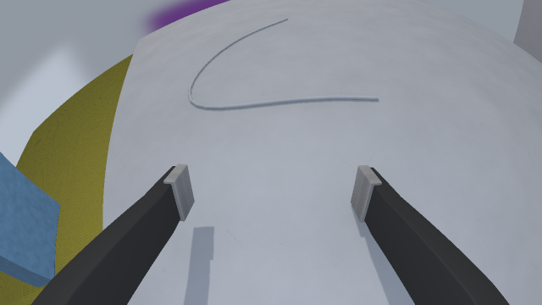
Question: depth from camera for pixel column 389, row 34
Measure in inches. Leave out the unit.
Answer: 10.2

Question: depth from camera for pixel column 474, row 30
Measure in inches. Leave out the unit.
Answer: 10.8

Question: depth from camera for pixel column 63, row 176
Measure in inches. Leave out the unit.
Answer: 57.1

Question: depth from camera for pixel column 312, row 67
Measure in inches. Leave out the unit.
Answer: 8.7

